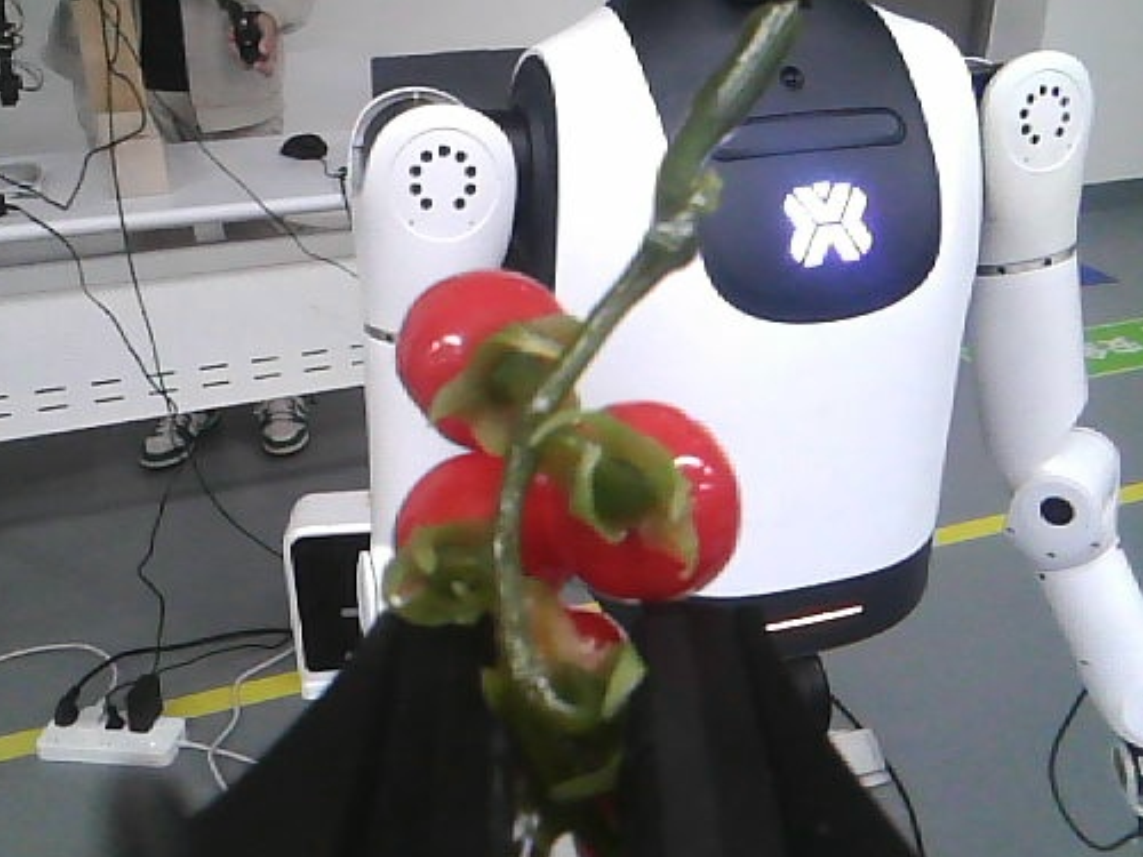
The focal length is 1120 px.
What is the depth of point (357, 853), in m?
0.08
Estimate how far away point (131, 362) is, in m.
2.14
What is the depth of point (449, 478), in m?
0.12
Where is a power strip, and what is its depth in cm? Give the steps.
Location: (83, 743)
Edges: (42, 731), (184, 739)
Apparent span = √((184 - 42)² + (739 - 731)²) = 142 px
Real span ≈ 22.8 cm
Depth = focal length × real span / apparent span = 1120 × 22.8 / 142 = 179.8 cm
